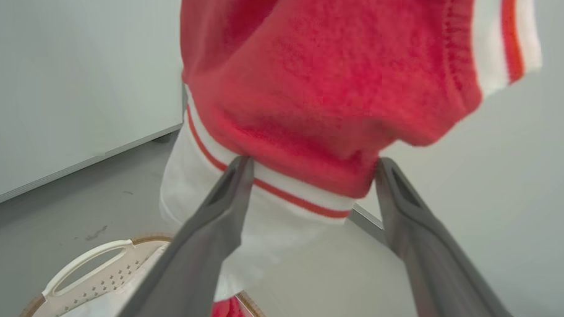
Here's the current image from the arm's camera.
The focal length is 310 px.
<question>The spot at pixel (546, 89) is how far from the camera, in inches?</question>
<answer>16.2</answer>
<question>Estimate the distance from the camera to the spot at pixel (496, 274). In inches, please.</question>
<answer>23.0</answer>
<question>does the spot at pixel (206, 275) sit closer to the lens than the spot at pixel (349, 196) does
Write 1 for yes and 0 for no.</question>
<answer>1</answer>
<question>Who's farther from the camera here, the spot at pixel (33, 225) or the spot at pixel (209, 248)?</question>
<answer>spot at pixel (33, 225)</answer>
